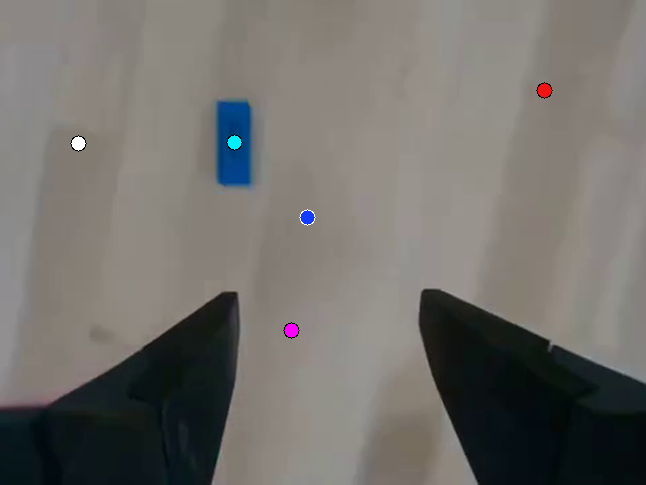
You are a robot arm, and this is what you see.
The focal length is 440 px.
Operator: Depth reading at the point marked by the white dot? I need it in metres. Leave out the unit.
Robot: 0.250
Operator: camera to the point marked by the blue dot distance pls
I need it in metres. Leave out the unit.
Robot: 0.265
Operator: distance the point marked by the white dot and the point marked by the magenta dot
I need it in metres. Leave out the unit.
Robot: 0.173
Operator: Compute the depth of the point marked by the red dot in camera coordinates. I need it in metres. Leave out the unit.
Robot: 0.271
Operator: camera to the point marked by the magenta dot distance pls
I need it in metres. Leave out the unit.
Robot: 0.270
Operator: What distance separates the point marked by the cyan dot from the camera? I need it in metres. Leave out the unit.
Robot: 0.256
